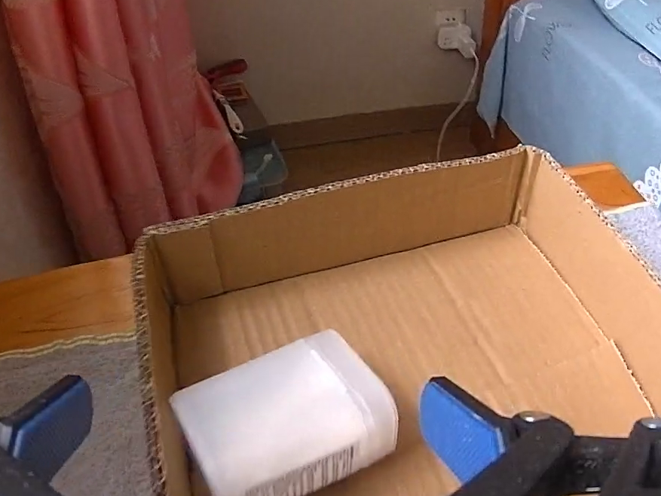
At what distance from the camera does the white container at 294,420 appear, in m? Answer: Around 0.224 m.
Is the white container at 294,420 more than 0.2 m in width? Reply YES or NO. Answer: NO
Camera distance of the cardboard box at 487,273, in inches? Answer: 13.1 in from the camera.
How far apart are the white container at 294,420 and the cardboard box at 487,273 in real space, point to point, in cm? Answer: approx 17.7 cm
